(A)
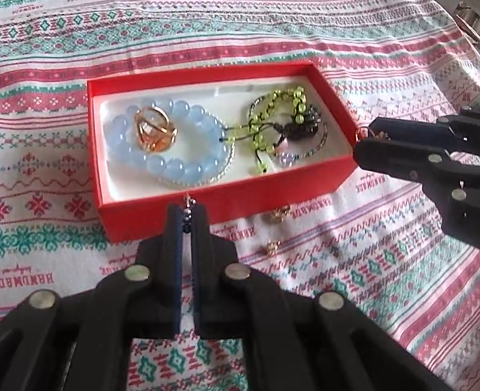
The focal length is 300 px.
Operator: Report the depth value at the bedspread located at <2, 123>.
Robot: 17.6 cm
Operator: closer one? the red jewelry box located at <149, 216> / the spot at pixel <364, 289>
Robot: The red jewelry box located at <149, 216>
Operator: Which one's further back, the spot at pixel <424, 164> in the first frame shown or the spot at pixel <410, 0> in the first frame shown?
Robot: The spot at pixel <410, 0> in the first frame shown
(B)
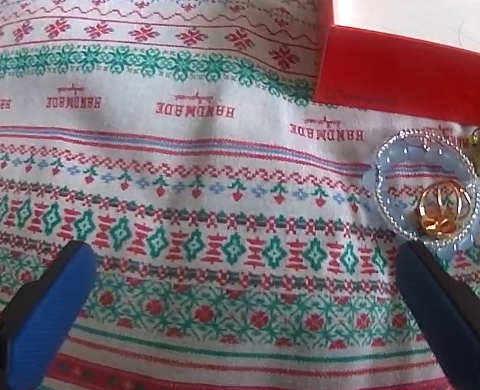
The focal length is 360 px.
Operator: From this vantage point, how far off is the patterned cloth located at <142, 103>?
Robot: 17.4 cm
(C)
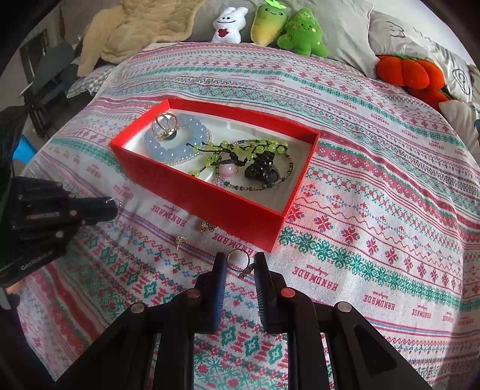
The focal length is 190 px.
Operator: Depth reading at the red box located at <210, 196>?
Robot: 11.9 cm
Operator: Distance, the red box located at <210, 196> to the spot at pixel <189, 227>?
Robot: 5.3 cm
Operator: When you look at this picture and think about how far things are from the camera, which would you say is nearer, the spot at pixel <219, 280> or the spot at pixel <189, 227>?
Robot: The spot at pixel <219, 280>
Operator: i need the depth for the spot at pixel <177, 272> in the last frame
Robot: 13.9 cm
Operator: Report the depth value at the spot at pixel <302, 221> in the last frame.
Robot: 15.7 cm
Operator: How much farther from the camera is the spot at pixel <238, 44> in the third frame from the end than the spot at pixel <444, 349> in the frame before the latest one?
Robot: 21.5 cm
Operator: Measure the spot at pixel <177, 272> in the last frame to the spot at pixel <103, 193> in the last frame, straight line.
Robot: 13.5 cm
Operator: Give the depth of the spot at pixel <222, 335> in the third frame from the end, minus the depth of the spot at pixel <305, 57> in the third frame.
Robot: -22.8 cm
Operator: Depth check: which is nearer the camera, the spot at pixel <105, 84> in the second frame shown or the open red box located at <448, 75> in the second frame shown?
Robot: The open red box located at <448, 75> in the second frame shown
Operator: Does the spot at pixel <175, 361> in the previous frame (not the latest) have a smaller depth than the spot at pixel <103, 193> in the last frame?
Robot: Yes
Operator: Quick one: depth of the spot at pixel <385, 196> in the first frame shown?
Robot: 26.4 cm
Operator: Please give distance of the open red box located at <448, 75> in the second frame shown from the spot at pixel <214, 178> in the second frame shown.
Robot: 12.7 cm
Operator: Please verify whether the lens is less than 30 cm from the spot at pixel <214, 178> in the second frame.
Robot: Yes
